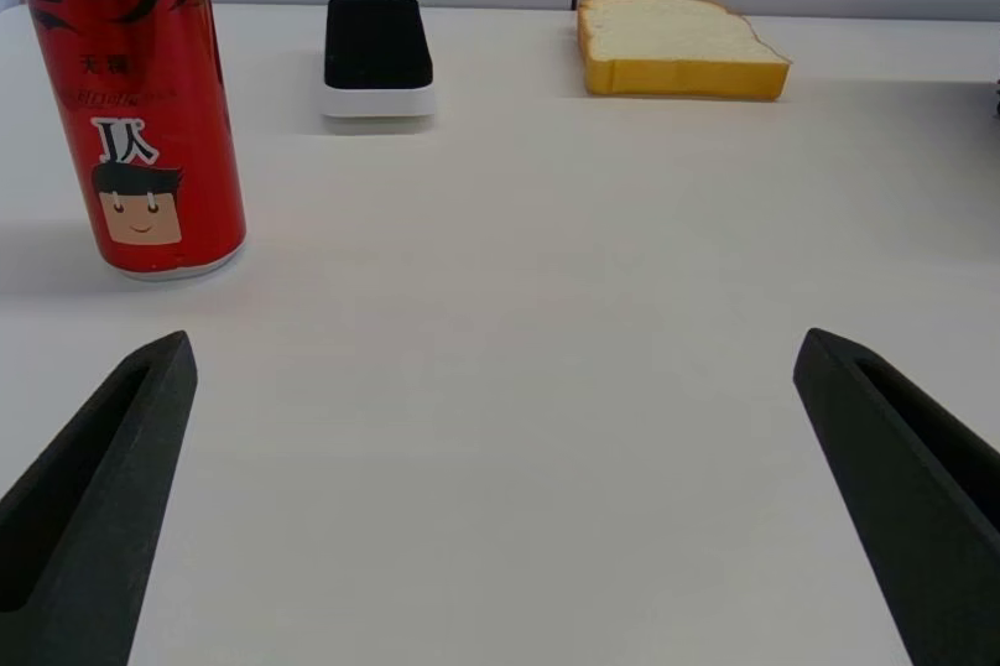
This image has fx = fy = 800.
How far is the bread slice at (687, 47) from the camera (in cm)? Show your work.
Actual span ≈ 11.7 cm
Endpoints: (578, 44), (775, 50)
Apparent span = √((775 - 578)² + (50 - 44)²) = 197 px
Depth = focal length × actual span / apparent span = 800 × 11.7 / 197 = 47.5 cm
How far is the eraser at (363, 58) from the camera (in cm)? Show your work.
Actual span ≈ 6.3 cm
Endpoints: (323, 58), (431, 58)
Apparent span = 431 - 323 = 108 px
Depth = focal length × actual span / apparent span = 800 × 6.3 / 108 = 46.7 cm
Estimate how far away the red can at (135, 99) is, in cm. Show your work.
Actual span ≈ 5.7 cm
Endpoints: (59, 112), (224, 85)
Apparent span = √((224 - 59)² + (112 - 85)²) = 167 px
Depth = focal length × actual span / apparent span = 800 × 5.7 / 167 = 27.3 cm
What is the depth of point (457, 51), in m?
0.538
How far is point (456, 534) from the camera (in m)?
0.233
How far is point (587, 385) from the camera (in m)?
0.282
